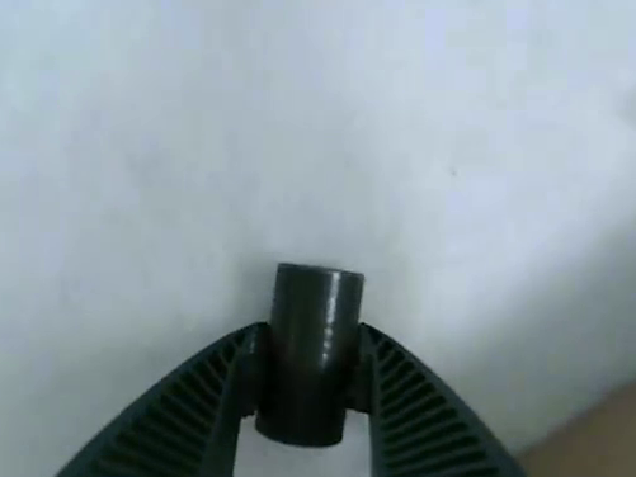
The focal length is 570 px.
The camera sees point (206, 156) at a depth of 5.6 in.
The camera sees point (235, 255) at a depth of 5.6 in.
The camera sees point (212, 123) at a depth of 5.5 in.
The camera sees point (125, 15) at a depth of 5.4 in.
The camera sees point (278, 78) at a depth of 5.5 in.
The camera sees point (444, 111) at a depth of 5.5 in.
